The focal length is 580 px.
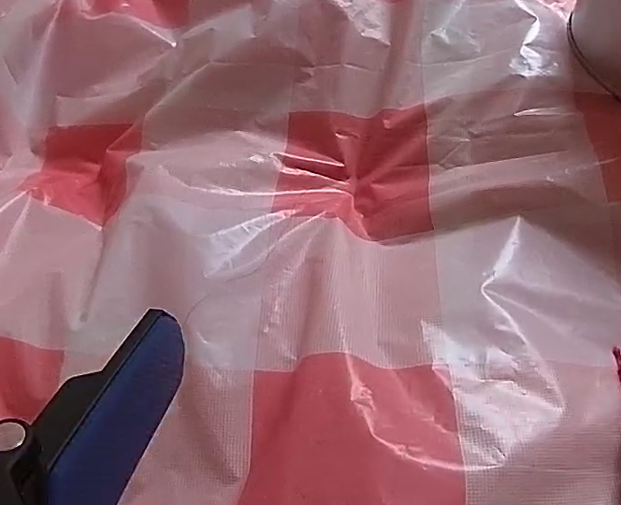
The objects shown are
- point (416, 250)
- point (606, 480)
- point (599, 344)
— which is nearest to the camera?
point (606, 480)

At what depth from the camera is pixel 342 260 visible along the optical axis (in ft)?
0.562

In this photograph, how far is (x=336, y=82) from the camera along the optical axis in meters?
0.212

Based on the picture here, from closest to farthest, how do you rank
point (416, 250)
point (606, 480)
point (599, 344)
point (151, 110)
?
point (606, 480) < point (599, 344) < point (416, 250) < point (151, 110)

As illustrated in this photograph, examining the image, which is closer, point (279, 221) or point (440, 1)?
point (279, 221)

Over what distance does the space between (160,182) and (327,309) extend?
0.073 meters

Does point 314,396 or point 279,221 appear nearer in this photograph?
point 314,396

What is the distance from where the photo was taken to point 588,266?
0.158 metres

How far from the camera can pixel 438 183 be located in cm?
18.6

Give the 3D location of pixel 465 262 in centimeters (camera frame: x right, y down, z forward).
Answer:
(4.5, 0.3, 16.7)

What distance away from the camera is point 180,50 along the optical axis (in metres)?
0.222

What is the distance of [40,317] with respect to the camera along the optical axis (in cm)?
16.1

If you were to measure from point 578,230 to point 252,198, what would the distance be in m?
0.104

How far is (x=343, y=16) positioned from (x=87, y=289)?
141 mm

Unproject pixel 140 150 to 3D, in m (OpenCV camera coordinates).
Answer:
(-0.064, -0.036, 0.208)

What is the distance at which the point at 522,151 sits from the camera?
18.2cm

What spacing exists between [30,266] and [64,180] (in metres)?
0.049

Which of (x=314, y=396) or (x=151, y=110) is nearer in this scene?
(x=314, y=396)

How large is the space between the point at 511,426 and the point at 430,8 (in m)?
0.168

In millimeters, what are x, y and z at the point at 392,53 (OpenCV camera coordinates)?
(31, -77, 213)

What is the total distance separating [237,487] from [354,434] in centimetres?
3.2

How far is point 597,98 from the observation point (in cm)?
18.7

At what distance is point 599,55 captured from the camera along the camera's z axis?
0.605 feet
